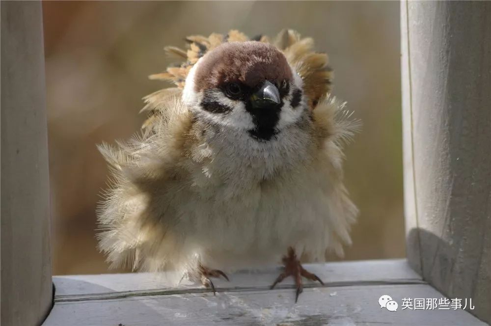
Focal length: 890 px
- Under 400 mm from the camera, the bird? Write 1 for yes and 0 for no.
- 1
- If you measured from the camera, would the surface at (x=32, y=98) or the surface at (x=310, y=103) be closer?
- It's the surface at (x=32, y=98).
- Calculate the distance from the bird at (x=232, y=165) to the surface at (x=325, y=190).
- I get 36 mm.
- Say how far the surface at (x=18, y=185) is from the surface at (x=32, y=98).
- Roughly 25 mm in a straight line.
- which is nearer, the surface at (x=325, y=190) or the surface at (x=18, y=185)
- I'd say the surface at (x=18, y=185).
